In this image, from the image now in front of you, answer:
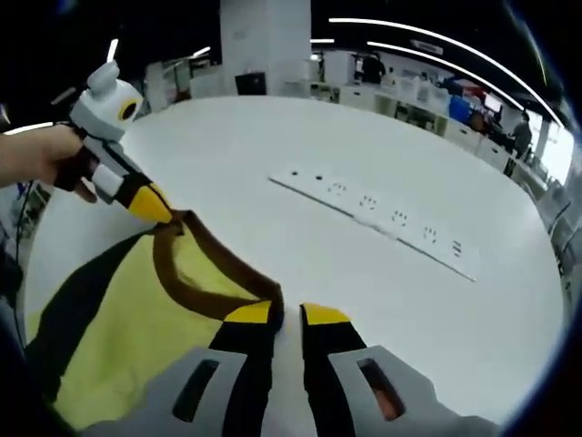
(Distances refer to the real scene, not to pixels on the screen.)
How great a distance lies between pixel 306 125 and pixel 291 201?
0.312 metres

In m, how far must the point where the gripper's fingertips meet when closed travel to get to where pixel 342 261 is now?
0.052

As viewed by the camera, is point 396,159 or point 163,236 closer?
point 163,236

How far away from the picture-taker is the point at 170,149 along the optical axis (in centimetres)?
38.5

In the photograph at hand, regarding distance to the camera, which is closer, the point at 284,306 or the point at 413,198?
the point at 284,306

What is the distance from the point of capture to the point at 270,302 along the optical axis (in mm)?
102

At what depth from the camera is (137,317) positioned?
10.8 centimetres

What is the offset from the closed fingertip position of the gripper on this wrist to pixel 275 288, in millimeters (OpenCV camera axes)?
(-20, -8, -1)

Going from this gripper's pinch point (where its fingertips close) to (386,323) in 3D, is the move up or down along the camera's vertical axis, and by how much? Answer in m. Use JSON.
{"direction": "down", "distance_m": 0.023}

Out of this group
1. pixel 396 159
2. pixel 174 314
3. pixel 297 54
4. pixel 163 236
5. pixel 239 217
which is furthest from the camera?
pixel 297 54

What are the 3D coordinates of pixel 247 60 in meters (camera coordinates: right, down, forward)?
(-0.570, -2.259, 2.016)

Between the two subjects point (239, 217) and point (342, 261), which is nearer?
point (342, 261)

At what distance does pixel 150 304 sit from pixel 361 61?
14.961 feet

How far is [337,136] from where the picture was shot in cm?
38.1

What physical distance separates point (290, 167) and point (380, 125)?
39.5 centimetres

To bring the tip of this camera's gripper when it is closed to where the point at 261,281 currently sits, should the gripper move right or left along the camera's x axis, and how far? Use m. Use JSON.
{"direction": "left", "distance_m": 0.030}

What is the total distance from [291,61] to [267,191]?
9.552 feet

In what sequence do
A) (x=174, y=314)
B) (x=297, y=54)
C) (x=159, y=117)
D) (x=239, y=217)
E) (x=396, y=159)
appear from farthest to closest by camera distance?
(x=297, y=54), (x=159, y=117), (x=396, y=159), (x=239, y=217), (x=174, y=314)

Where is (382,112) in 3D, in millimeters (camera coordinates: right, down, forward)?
(1168, -1322, 1917)

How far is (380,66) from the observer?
2651 millimetres

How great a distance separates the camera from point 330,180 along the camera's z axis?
0.250 metres

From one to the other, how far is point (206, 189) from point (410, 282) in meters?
0.260

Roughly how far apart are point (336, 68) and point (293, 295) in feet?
7.579

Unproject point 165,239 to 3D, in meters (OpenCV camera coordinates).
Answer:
(-0.113, 0.019, 0.153)

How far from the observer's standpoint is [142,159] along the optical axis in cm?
36.7

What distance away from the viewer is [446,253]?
6.06 inches

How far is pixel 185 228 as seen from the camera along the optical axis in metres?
0.176
